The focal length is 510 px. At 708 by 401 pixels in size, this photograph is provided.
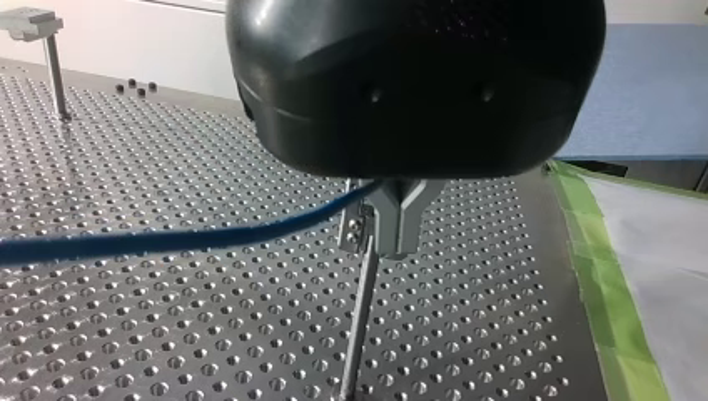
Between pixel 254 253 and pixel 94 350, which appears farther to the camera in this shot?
pixel 254 253

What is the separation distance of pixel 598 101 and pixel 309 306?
2.034 feet

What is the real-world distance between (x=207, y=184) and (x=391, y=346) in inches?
10.00

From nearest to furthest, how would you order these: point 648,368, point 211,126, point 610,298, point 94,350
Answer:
point 94,350 → point 648,368 → point 610,298 → point 211,126

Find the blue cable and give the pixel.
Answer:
[167, 243]

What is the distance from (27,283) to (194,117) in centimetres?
33.3

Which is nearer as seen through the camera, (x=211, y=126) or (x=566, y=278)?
(x=566, y=278)

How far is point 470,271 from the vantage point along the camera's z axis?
1.348 feet

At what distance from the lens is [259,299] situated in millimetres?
347

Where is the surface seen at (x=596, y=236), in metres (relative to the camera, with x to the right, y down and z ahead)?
(0.230, 0.020, 0.495)

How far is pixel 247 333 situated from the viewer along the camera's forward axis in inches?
12.57

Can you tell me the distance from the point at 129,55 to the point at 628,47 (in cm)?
104.1

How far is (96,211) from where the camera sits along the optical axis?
41.6 centimetres

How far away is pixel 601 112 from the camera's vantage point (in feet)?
2.420

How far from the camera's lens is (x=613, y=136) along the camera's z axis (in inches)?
27.04

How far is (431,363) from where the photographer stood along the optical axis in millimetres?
318

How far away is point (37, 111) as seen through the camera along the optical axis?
1.887 ft

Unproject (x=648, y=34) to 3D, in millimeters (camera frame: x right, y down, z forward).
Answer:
(538, -339, 947)
